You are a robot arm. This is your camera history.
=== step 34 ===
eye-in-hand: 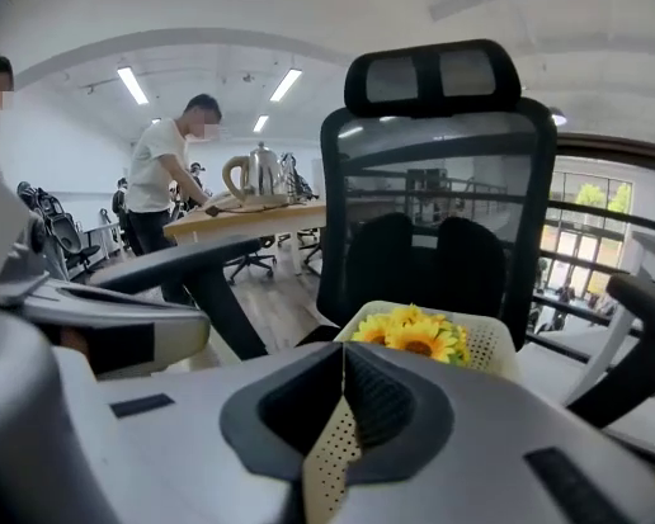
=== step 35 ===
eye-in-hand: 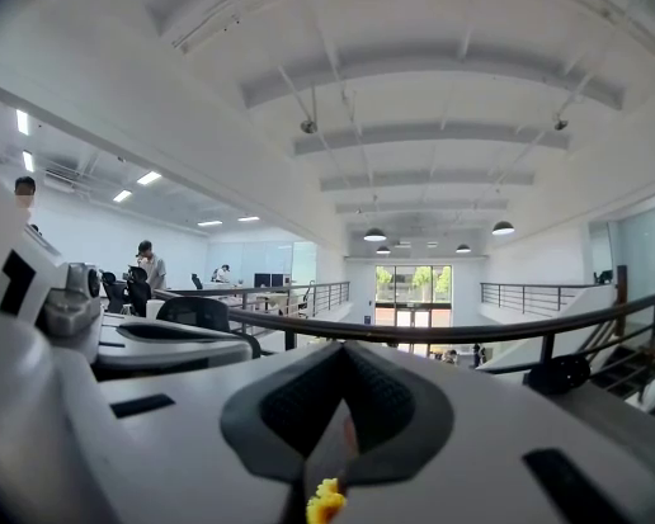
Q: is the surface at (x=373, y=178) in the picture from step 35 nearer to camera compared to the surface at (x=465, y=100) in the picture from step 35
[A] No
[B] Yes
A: A
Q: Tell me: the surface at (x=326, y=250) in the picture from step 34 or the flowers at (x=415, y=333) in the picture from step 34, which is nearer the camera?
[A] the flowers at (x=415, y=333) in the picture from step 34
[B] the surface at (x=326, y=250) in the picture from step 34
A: A
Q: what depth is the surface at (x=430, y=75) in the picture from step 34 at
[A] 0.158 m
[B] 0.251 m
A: B
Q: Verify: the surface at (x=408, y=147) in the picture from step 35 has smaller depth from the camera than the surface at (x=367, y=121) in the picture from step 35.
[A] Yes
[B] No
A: B
